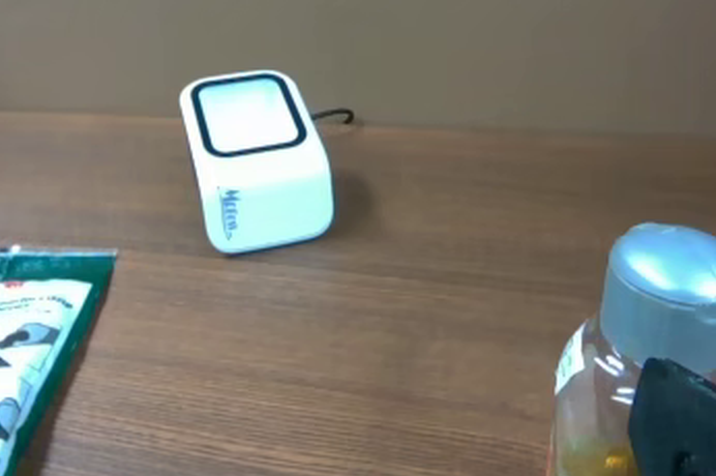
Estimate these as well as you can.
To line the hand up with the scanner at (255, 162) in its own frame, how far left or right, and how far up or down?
Shift 3.7 centimetres left and 12.4 centimetres down.

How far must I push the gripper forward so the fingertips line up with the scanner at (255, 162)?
Around 32.5 centimetres forward.

